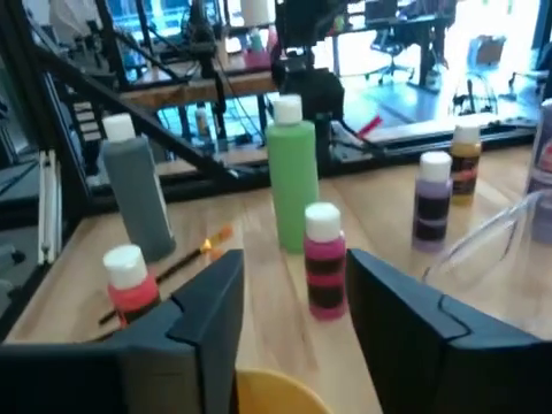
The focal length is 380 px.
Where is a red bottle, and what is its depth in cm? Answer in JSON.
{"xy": [128, 282], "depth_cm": 26.5}
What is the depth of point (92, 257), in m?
0.45
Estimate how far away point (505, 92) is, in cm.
333.7
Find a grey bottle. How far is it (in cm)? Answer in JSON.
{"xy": [137, 191], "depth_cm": 38.7}
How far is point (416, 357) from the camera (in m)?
0.07
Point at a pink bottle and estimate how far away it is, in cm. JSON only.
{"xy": [324, 259], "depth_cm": 29.3}
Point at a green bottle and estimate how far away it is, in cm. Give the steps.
Location: (292, 173)
Edge pixels: (288, 96), (298, 252)
Size in pixels = √((298 - 288)² + (252 - 96)²) = 156 px
Physical size ≈ 16.3 cm
Depth = focal length · physical size / size in pixels = 380 · 16.3 / 156 = 39.7 cm
